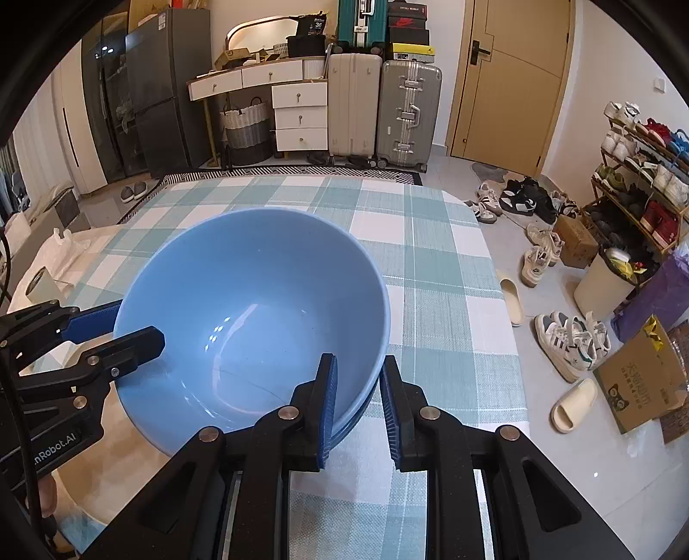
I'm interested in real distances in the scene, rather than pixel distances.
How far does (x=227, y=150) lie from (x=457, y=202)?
6.695 feet

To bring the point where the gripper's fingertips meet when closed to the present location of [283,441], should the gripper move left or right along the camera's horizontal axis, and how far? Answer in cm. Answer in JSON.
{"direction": "left", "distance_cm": 2.3}

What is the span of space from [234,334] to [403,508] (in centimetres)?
20.2

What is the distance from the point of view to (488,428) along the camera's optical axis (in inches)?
8.02

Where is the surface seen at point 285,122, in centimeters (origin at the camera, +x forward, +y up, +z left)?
(148.7, 121.5, 49.8)

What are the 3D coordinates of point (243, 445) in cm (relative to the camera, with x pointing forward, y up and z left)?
(6.8, -4.6, 3.5)

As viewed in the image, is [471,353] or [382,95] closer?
[471,353]

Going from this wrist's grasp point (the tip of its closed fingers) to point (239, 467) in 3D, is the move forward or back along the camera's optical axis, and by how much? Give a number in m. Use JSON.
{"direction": "back", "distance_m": 0.066}

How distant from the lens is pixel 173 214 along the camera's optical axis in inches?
16.54

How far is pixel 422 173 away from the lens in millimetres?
1661

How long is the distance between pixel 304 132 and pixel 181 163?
1.13 m

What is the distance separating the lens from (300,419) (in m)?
0.08

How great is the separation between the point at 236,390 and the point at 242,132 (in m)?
2.01

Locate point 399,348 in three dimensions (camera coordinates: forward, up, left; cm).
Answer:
(26.0, -5.1, -4.3)

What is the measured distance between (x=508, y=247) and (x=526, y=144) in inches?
60.31

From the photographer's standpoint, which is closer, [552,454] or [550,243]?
[552,454]

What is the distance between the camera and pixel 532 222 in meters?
1.37

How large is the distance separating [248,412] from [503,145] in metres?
2.65

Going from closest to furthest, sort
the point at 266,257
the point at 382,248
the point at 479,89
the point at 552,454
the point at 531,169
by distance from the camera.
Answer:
the point at 266,257, the point at 382,248, the point at 552,454, the point at 479,89, the point at 531,169

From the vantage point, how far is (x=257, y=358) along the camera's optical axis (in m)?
0.20

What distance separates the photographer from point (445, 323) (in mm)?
282

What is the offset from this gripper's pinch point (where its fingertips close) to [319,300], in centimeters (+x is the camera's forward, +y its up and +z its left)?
(6.6, 3.5, 2.9)

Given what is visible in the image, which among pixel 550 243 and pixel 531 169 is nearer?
pixel 550 243

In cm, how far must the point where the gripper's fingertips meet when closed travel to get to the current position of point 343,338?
5.1

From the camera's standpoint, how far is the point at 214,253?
0.19 m

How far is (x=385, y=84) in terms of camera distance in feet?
4.02

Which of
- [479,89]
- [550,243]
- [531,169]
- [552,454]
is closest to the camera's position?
[552,454]
